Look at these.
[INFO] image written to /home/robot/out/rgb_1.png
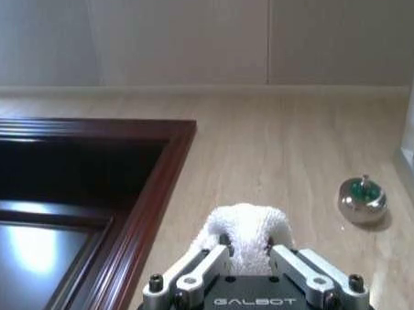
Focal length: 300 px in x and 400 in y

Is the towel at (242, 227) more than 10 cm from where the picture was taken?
Yes

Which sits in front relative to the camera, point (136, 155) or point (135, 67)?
Point (136, 155)

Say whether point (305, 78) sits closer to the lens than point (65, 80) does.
Yes

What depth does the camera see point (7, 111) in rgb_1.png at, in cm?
113.5 cm

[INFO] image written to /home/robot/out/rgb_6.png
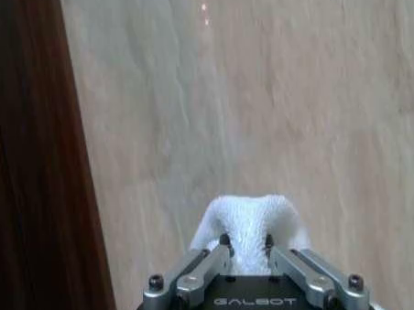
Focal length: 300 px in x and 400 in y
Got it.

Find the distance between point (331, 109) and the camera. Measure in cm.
39.3 cm

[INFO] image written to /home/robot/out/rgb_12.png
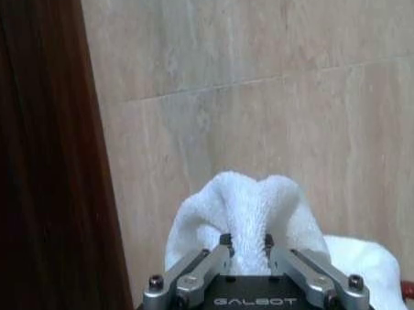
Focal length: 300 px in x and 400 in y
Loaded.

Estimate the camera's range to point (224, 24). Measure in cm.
37.8 cm

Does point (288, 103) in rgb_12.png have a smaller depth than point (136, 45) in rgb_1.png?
Yes

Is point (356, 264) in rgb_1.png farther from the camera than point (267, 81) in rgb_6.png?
Yes

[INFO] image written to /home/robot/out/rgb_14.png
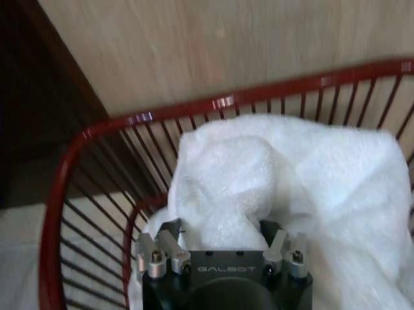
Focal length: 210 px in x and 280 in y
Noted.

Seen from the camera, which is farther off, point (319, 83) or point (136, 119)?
Point (136, 119)

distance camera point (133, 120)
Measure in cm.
26.6 cm

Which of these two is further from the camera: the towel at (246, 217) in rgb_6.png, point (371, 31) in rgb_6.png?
Point (371, 31) in rgb_6.png

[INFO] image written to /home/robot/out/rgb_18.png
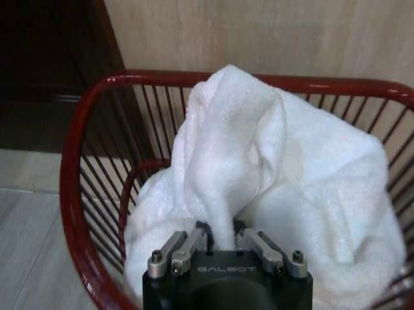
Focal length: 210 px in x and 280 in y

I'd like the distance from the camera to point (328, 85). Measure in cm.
24.6 cm

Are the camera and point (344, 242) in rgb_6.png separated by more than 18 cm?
Yes

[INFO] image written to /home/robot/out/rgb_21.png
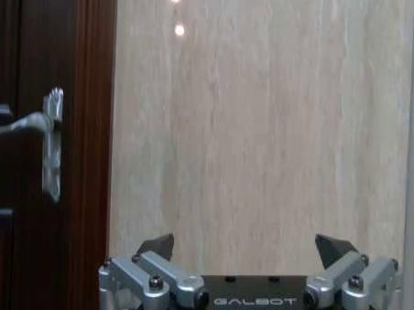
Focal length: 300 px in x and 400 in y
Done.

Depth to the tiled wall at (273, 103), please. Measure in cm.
47.9 cm

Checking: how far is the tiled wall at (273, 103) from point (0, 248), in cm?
50.7 cm

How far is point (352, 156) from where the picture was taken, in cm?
49.1 cm

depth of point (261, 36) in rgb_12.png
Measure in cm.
37.3 cm

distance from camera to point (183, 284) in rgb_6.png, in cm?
13.9 cm

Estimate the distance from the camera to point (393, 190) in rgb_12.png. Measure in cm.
38.2 cm

